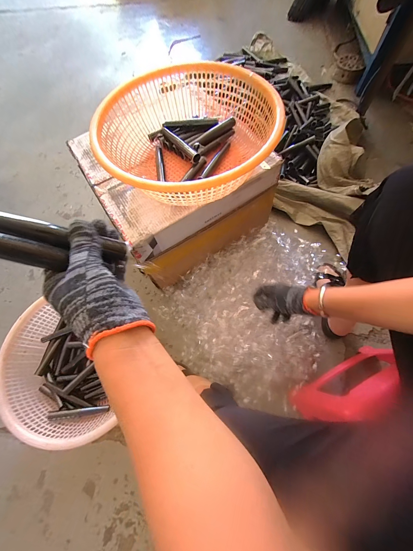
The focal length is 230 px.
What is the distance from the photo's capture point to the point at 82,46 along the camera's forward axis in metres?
1.361

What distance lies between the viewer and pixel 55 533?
553 mm

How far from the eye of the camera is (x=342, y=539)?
10.18 inches

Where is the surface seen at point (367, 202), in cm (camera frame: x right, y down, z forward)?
(33.4, -15.1, 46.7)

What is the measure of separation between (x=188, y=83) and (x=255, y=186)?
314 mm

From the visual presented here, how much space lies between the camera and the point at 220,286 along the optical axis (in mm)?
699

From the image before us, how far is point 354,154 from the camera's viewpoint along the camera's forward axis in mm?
788

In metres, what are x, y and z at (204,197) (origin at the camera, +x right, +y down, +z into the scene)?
(-0.003, -0.165, 0.480)

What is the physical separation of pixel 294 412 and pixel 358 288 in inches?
15.97

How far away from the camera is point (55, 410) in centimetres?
61.9

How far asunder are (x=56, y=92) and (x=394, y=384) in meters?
1.953

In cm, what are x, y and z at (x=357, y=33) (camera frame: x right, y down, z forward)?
(77.4, -124.3, 115.9)

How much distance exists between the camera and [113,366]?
17.7cm

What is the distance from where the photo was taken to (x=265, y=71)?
3.577ft

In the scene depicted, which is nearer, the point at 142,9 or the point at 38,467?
the point at 38,467

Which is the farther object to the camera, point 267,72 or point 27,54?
point 27,54

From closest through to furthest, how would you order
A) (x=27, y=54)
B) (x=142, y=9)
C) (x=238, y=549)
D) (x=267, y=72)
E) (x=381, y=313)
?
(x=238, y=549)
(x=381, y=313)
(x=267, y=72)
(x=27, y=54)
(x=142, y=9)

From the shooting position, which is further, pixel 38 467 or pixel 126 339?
pixel 38 467

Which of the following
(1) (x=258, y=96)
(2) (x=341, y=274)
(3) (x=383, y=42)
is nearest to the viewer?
(1) (x=258, y=96)

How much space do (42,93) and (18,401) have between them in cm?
159.7

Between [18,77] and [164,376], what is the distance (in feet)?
6.167

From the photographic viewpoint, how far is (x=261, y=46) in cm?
122.1

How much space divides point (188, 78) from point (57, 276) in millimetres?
628
